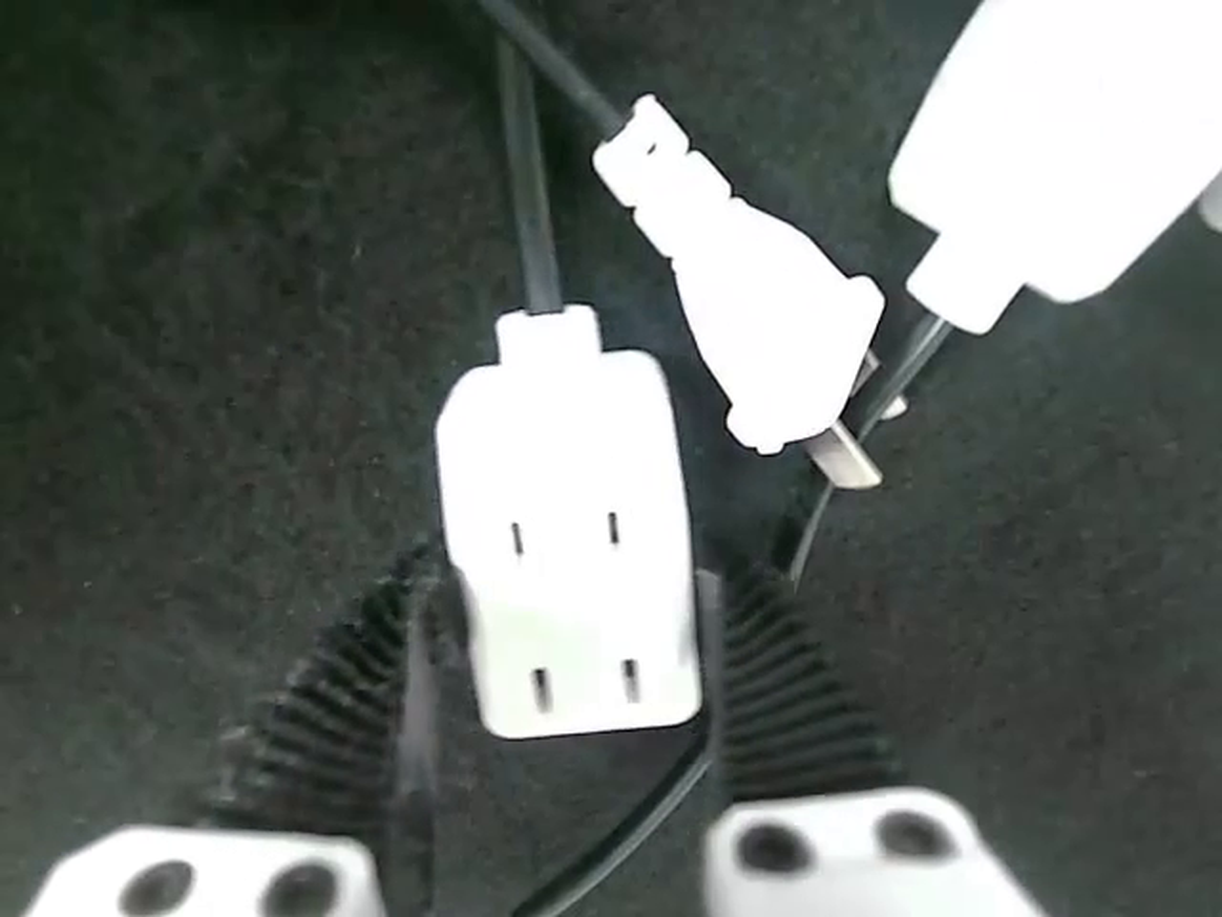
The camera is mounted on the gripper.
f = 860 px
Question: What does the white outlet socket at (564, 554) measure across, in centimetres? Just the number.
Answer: 2.9

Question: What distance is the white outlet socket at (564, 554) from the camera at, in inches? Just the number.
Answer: 4.1

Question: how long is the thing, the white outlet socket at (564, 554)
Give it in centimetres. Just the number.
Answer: 5.4

